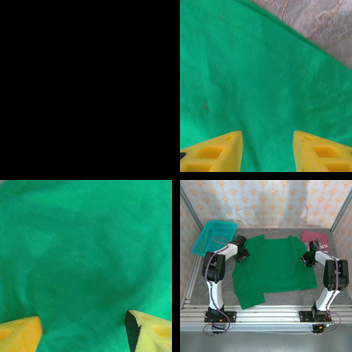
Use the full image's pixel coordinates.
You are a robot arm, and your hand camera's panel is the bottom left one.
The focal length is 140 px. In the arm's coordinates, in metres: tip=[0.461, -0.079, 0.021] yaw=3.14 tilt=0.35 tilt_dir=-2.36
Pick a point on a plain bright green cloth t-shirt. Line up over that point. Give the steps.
Plain bright green cloth t-shirt: pixel (81, 251)
Spot straight below the gripper: (81, 317)
Offset right in the picture ≈ 0.002 m
Offset up in the picture ≈ 0.044 m
Picture right, in the arm's axes = (cos(yaw), sin(yaw)) = (cos(3.14), sin(3.14)) = (-1.000, 0.002)
Picture up, in the arm's axes = (-sin(yaw), cos(yaw)) = (-0.002, -1.000)
Move = offset right × picture right + offset up × picture up = 0.002 × (-1.000, 0.002) + 0.044 × (-0.002, -1.000) = (-0.002, -0.044) m
Target = tip + move = (0.461, -0.079) + (-0.002, -0.044) = (0.459, -0.123) m
Length of the move = √((-0.002)² + (-0.044)²) = 0.044 m
Already lined up (within 0.02 m)? 0.044 ≥ 0.02, so no
